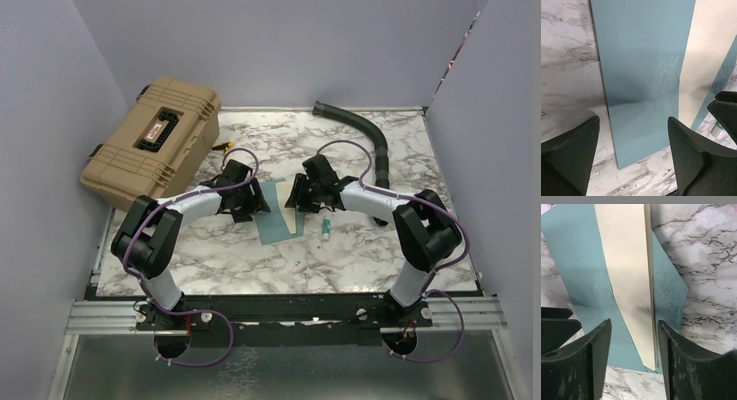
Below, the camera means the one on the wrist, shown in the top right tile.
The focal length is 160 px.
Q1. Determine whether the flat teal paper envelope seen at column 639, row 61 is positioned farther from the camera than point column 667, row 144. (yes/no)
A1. no

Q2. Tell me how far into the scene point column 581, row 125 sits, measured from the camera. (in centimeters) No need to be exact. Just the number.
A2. 12

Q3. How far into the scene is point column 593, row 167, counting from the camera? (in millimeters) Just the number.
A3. 184

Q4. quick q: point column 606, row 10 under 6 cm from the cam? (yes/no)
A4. no

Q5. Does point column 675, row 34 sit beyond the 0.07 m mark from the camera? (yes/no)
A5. yes

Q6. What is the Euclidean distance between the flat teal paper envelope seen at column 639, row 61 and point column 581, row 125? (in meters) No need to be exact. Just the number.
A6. 0.07

